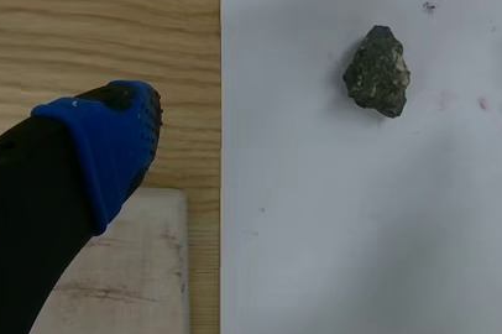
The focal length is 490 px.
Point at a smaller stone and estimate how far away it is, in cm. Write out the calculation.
Pixel: (376, 77)
Edges: (364, 107), (400, 43)
Size in pixels = sqrt((400 - 364)**2 + (107 - 43)**2) = 73 px
Physical size ~ 2.3 cm
Depth = focal length * physical size / size in pixels = 490 * 2.3 / 73 = 15.4 cm
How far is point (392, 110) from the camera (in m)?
0.15
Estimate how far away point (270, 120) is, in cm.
16.7
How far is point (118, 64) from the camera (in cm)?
16.4
